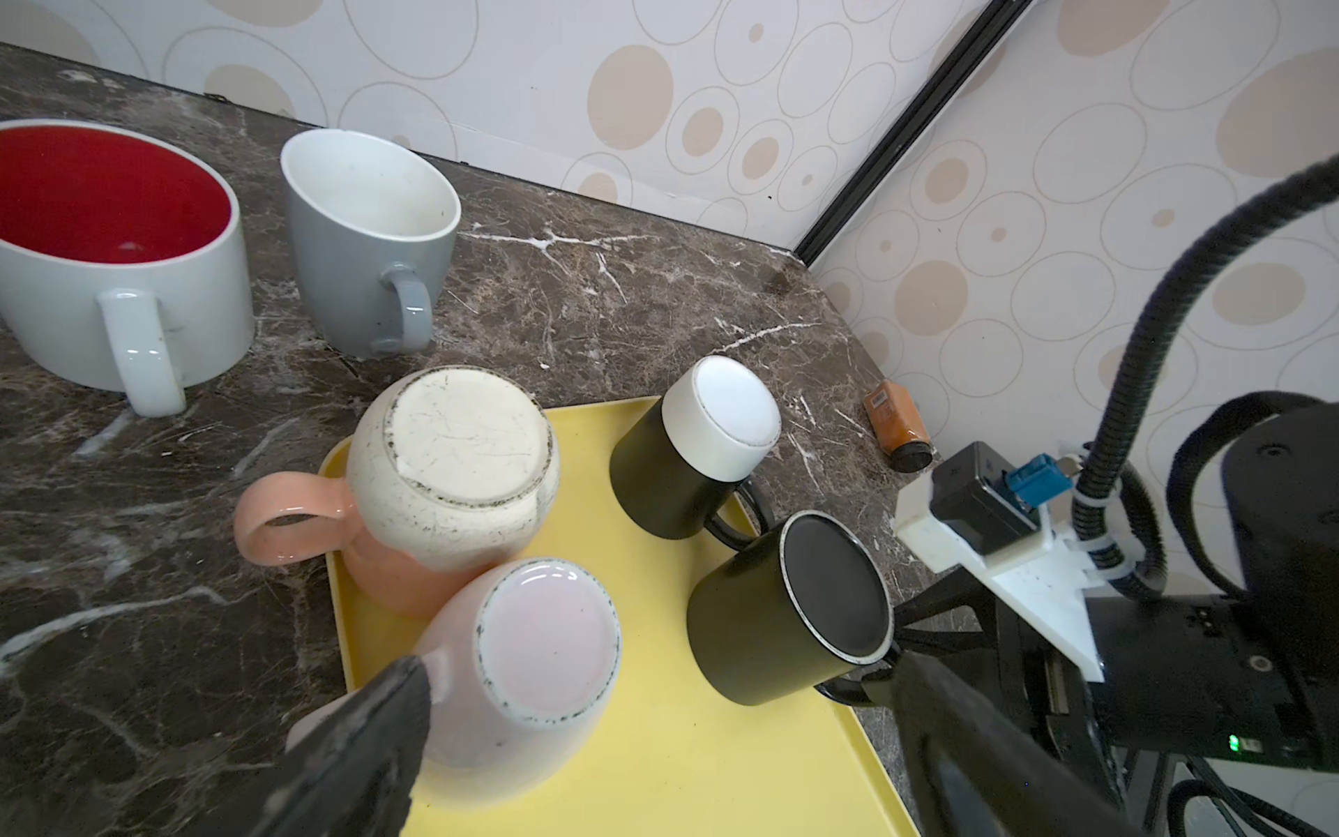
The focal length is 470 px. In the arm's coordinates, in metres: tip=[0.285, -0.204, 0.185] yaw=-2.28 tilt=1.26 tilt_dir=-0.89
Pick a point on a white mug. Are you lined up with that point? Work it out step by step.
White mug: at (123, 248)
Going straight down, the gripper lands at: (531, 762)
Error right in the picture ~ -0.230 m
Error up in the picture ~ 0.197 m
Picture right, in the arm's axes = (cos(yaw), sin(yaw)) = (cos(-2.28), sin(-2.28)) = (-0.651, -0.759)
Picture up, in the arm's axes = (-sin(yaw), cos(yaw)) = (0.759, -0.651)
Move = error right * picture right + error up * picture up = -0.230 * (-0.651, -0.759) + 0.197 * (0.759, -0.651) = (0.299, 0.046) m
Goal = tip + move = (0.285, -0.204) + (0.299, 0.046) = (0.584, -0.158) m
Distance to move = sqrt(0.299**2 + 0.046**2) = 0.303 m
Lined up (within 0.02 m)? 0.303 >= 0.02, so no
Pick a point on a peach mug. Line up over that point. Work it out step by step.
Peach mug: at (439, 501)
Going straight down, the gripper lands at: (531, 762)
Error right in the picture ~ -0.050 m
Error up in the picture ~ 0.073 m
Picture right, in the arm's axes = (cos(yaw), sin(yaw)) = (cos(-2.28), sin(-2.28)) = (-0.651, -0.759)
Picture up, in the arm's axes = (-sin(yaw), cos(yaw)) = (0.759, -0.651)
Move = error right * picture right + error up * picture up = -0.050 * (-0.651, -0.759) + 0.073 * (0.759, -0.651) = (0.088, -0.010) m
Goal = tip + move = (0.285, -0.204) + (0.088, -0.010) = (0.373, -0.214) m
Distance to move = sqrt(0.088**2 + (-0.010)**2) = 0.089 m
Lined up before the move (within 0.02 m)? 0.089 >= 0.02, so no
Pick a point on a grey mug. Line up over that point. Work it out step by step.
Grey mug: at (374, 204)
Going straight down, the gripper lands at: (531, 762)
Error right in the picture ~ -0.138 m
Error up in the picture ~ 0.253 m
Picture right, in the arm's axes = (cos(yaw), sin(yaw)) = (cos(-2.28), sin(-2.28)) = (-0.651, -0.759)
Picture up, in the arm's axes = (-sin(yaw), cos(yaw)) = (0.759, -0.651)
Move = error right * picture right + error up * picture up = -0.138 * (-0.651, -0.759) + 0.253 * (0.759, -0.651) = (0.282, -0.060) m
Goal = tip + move = (0.285, -0.204) + (0.282, -0.060) = (0.567, -0.264) m
Distance to move = sqrt(0.282**2 + (-0.060)**2) = 0.288 m
Lined up before the move (within 0.02 m)? 0.288 >= 0.02, so no
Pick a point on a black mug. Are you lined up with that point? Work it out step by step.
Black mug: at (690, 451)
Going straight down, the gripper lands at: (531, 762)
Error right in the picture ~ 0.074 m
Error up in the picture ~ 0.153 m
Picture right, in the arm's axes = (cos(yaw), sin(yaw)) = (cos(-2.28), sin(-2.28)) = (-0.651, -0.759)
Picture up, in the arm's axes = (-sin(yaw), cos(yaw)) = (0.759, -0.651)
Move = error right * picture right + error up * picture up = 0.074 * (-0.651, -0.759) + 0.153 * (0.759, -0.651) = (0.068, -0.156) m
Goal = tip + move = (0.285, -0.204) + (0.068, -0.156) = (0.353, -0.360) m
Distance to move = sqrt(0.068**2 + (-0.156)**2) = 0.170 m
Lined up (within 0.02 m)? 0.170 >= 0.02, so no
